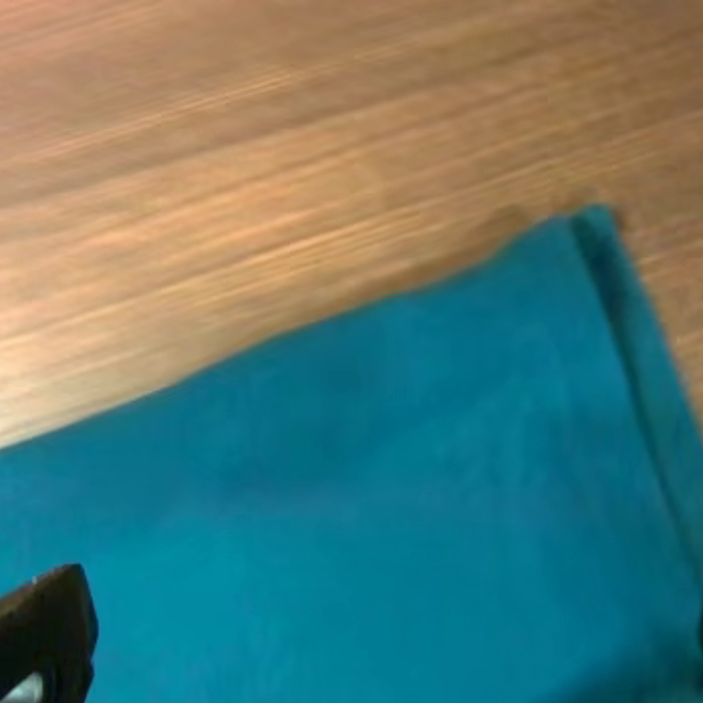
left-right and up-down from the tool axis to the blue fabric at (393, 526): left: 7 mm / down: 65 mm
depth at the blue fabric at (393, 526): 210 mm
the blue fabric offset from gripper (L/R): left: 7 mm
